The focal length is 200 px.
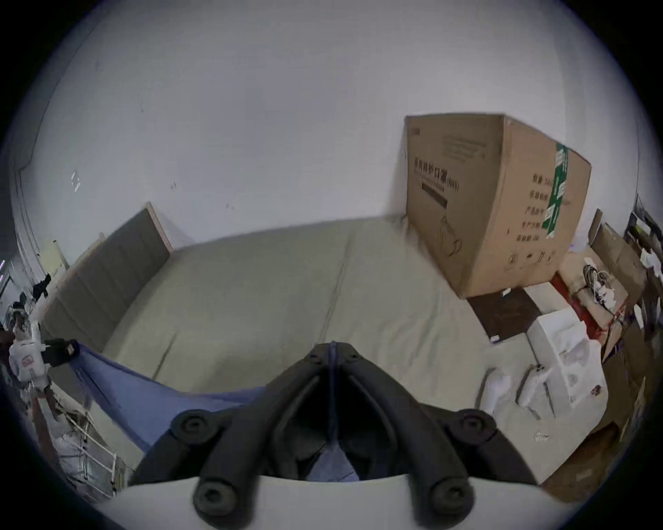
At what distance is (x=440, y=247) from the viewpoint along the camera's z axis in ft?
2.01

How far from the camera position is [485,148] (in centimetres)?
29.3

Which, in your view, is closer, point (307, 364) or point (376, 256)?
point (307, 364)

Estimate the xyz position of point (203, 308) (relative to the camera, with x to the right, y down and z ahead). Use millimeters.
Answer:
(-459, 154, 597)

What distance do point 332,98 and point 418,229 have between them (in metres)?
0.69

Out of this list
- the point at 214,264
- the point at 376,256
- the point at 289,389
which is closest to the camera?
the point at 289,389

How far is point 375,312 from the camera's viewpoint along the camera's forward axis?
0.51m

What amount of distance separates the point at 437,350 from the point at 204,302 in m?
0.76

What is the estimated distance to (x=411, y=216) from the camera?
0.89 m

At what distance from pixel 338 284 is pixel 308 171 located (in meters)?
0.56

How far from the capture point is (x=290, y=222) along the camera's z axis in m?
1.00

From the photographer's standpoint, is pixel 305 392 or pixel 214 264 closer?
pixel 305 392

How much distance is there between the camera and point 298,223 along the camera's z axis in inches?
39.55

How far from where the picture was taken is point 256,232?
3.296 ft

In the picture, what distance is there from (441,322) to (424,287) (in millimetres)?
134

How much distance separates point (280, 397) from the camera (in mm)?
61

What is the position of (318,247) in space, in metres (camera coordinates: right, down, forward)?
(-0.053, -0.072, 0.800)

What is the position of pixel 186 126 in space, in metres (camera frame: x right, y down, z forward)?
(-0.720, -0.690, 0.631)

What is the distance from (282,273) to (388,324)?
40.9 centimetres

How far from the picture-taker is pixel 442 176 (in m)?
0.52

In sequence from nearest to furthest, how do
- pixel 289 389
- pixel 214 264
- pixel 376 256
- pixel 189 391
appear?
pixel 289 389, pixel 189 391, pixel 376 256, pixel 214 264

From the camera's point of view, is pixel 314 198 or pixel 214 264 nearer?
pixel 214 264

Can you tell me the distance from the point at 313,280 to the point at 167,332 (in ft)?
1.89
